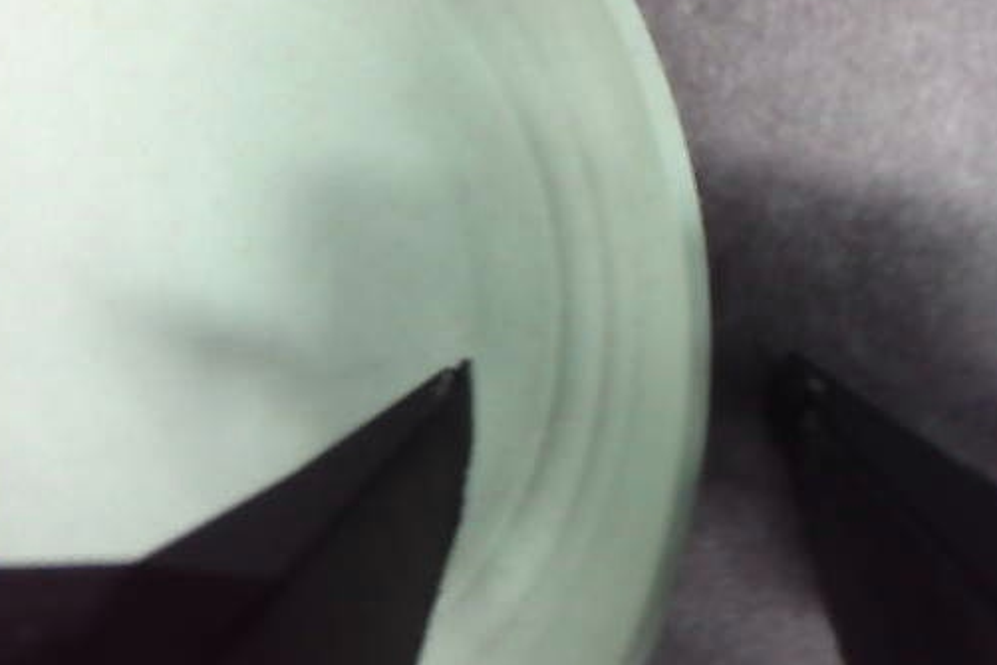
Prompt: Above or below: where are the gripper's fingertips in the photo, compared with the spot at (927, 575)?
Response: above

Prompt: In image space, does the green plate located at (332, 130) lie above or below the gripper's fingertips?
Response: above

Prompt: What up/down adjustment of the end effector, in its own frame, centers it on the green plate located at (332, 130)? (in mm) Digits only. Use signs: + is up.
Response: 31

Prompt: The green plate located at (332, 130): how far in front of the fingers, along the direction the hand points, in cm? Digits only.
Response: 3.0

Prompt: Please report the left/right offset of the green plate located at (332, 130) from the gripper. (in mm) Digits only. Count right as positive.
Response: -49

